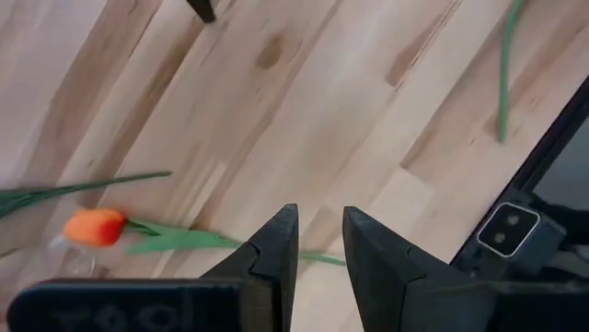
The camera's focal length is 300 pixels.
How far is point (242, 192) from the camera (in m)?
0.284
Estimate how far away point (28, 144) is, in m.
0.284
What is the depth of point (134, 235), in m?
0.287
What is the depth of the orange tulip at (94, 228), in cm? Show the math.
Actual span: about 3.4 cm
Opposite edges: (94, 208), (94, 246)
Apparent span = 246 - 208 = 38 px
Depth = focal length * actual span / apparent span = 300 * 3.4 / 38 = 26.8 cm
